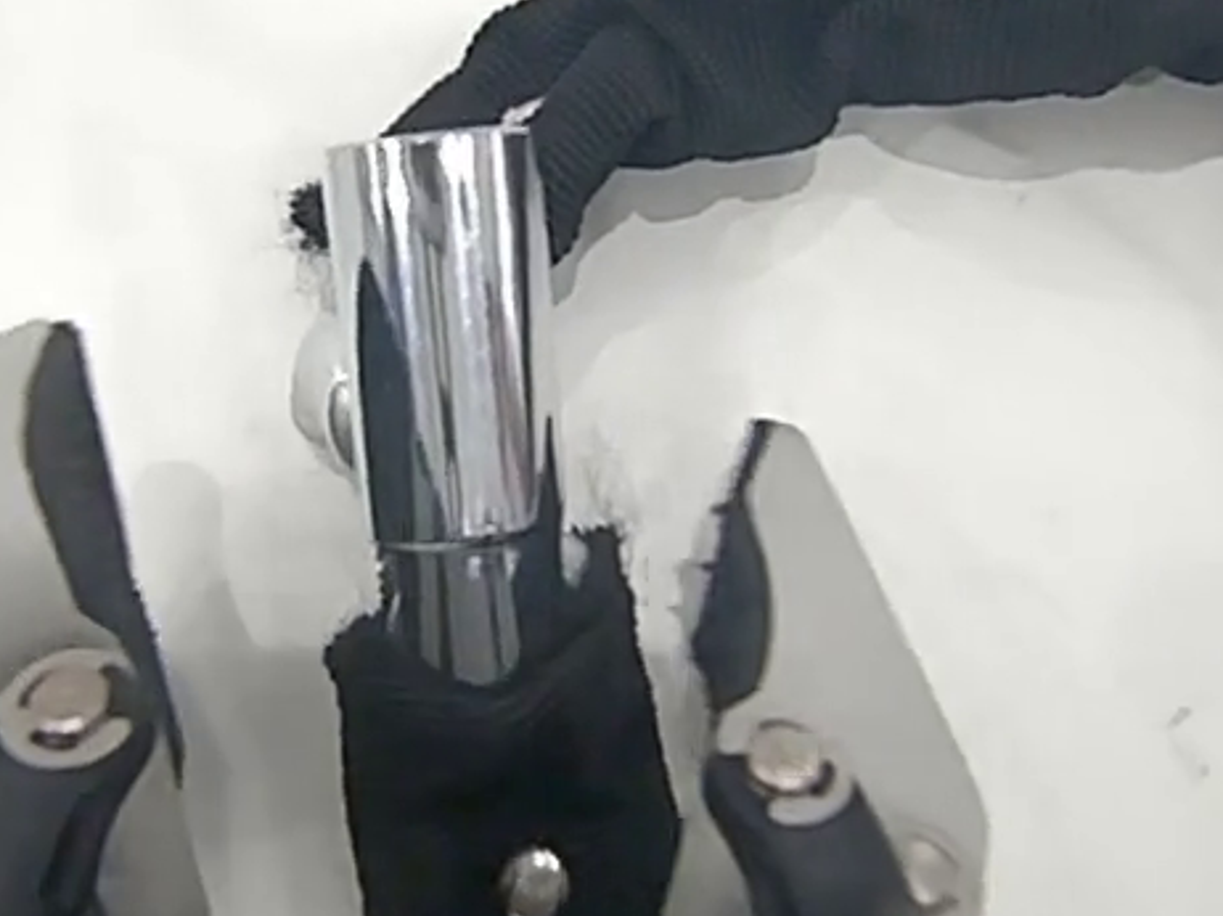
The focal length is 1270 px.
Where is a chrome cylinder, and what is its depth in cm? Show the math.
Position in the image: (435, 334)
Endpoints: (424, 133), (479, 684)
Span in the image = sqrt((479 - 424)^2 + (684 - 133)^2) = 554 px
Real span ≈ 4.8 cm
Distance from the camera = focal length * real span / span in the image = 1270 * 4.8 / 554 = 11.0 cm
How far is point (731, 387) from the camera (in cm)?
13.7
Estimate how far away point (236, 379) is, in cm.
14.6
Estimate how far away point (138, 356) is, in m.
0.148
